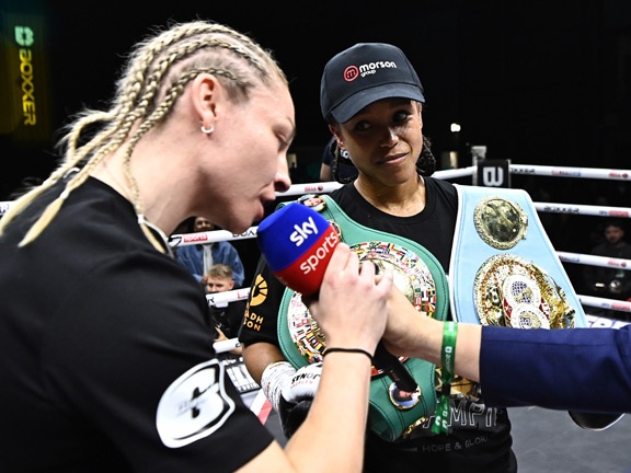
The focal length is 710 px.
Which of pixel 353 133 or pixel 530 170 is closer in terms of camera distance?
pixel 353 133

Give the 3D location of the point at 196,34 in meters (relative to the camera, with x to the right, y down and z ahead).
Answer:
(-0.16, -0.27, 0.94)

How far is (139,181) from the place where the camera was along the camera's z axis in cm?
86

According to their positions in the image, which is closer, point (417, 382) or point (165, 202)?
point (165, 202)

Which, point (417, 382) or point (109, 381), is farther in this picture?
point (417, 382)

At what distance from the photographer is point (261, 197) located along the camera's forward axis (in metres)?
0.97

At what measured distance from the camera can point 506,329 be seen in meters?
1.14

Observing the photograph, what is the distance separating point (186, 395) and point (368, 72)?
0.83m

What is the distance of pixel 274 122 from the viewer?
3.09 ft

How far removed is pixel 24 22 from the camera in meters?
5.67

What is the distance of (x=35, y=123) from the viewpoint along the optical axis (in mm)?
5912

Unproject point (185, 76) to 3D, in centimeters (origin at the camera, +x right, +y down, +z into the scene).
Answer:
(-16, -20, 88)

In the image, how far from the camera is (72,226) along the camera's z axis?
76 cm

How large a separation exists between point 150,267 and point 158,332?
3.1 inches

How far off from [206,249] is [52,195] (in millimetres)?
2632

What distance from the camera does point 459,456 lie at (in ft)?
4.12

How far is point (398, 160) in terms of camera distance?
1.41 meters

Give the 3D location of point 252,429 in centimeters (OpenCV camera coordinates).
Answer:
(-7, 21, 75)

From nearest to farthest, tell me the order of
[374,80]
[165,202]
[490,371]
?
[165,202] → [490,371] → [374,80]

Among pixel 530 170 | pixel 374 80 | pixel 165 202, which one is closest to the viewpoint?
pixel 165 202

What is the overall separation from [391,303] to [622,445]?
6.77 feet

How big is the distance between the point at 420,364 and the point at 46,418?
0.70 metres

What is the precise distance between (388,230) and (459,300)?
0.19 metres
